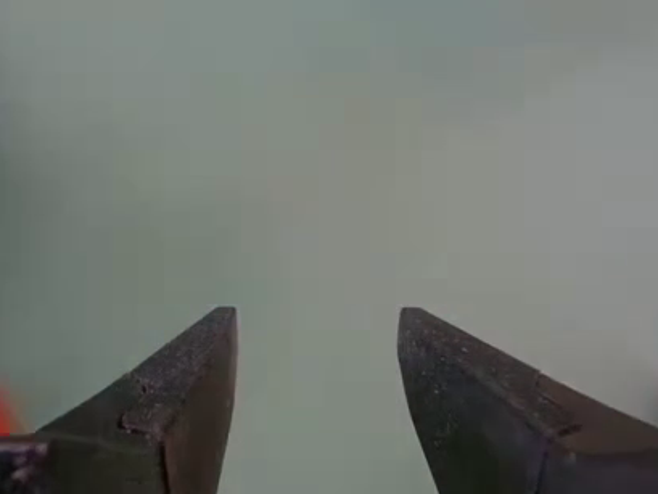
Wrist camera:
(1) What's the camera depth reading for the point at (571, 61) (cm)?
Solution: Roughly 26.7 centimetres.
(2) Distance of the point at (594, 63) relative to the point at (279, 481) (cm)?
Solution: Roughly 25.0 centimetres.
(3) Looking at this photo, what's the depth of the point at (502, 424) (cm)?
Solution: Roughly 7.0 centimetres.
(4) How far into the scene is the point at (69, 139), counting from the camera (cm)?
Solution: Roughly 15.9 centimetres.
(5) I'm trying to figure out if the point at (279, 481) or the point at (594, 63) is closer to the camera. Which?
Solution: The point at (279, 481).
